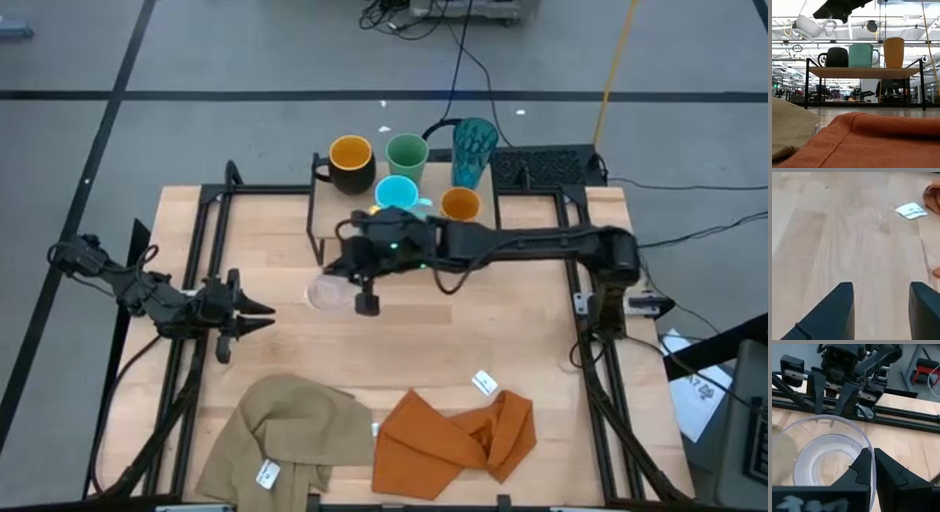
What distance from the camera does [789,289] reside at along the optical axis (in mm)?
360

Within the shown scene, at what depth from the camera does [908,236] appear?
49.9cm

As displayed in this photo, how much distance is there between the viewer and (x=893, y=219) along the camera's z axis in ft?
1.751

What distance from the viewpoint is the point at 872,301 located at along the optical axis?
14.61 inches

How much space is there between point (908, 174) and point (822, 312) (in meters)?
0.663

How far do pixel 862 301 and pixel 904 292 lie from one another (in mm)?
53

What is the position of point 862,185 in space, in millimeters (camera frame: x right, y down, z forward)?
(13, -128, 616)

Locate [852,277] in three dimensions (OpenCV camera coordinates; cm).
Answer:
(-0.4, 2.5, 39.6)

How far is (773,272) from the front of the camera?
1.236 feet

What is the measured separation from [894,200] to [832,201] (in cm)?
11.6

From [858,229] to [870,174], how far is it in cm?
22.1

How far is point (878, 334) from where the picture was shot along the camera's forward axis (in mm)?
334

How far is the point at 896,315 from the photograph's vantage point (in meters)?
0.360

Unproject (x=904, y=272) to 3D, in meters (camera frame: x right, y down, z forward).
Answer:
(0.059, 0.020, 0.424)

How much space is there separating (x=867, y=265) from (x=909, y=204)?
0.209 metres

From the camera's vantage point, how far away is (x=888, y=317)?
0.356 meters

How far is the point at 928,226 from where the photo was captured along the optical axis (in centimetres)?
53.6
